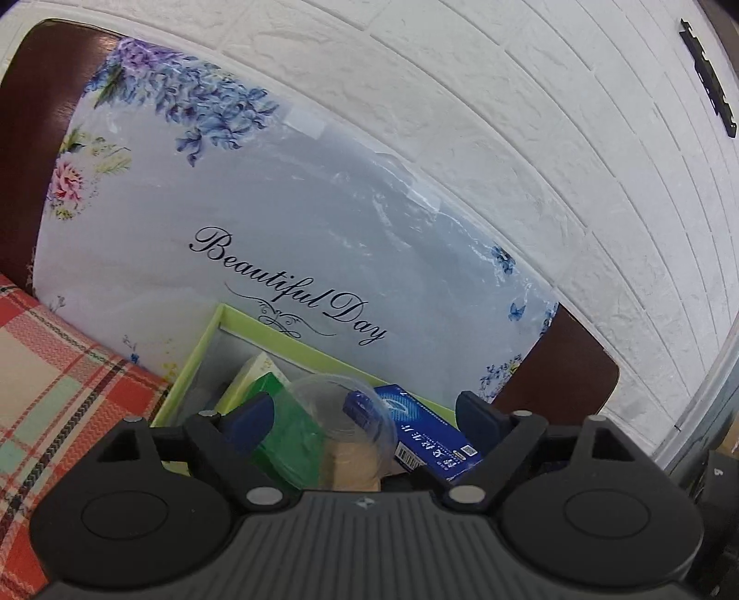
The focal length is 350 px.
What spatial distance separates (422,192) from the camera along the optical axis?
254 millimetres

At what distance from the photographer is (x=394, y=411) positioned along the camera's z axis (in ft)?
0.827

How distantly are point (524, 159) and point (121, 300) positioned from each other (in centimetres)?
38.3

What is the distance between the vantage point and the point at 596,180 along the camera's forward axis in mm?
289

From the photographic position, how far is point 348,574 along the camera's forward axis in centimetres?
3.9

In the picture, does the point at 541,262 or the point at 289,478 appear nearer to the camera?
the point at 289,478

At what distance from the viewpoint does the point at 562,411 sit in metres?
0.378

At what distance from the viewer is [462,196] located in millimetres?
279

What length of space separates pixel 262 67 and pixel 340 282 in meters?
0.190

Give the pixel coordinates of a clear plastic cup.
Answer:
(337, 400)

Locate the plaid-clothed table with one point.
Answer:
(41,369)

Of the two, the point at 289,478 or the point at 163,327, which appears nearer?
the point at 289,478

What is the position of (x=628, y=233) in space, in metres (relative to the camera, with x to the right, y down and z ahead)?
(0.326, -0.097, 0.321)

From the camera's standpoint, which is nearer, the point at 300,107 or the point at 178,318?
the point at 300,107

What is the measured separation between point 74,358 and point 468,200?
366 millimetres

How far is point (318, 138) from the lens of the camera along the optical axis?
0.222m

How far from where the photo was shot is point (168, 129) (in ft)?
0.643

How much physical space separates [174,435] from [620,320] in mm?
496

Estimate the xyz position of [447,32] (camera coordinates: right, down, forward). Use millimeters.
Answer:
(72, -242, 216)
